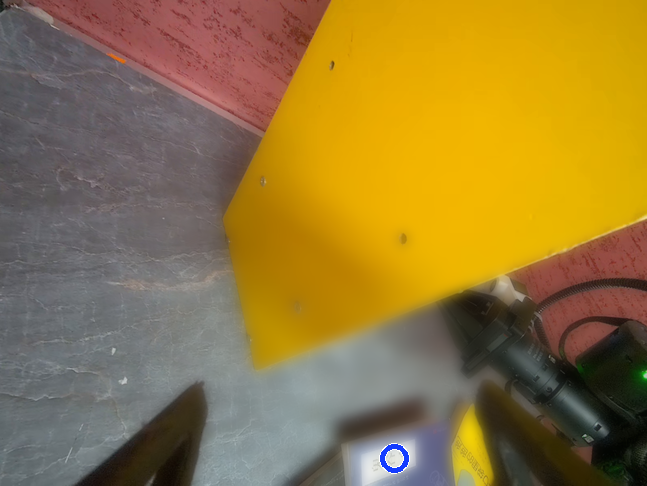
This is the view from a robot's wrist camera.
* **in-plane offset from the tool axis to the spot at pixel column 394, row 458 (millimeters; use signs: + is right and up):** (71, -310)
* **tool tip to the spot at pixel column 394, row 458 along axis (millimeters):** 139
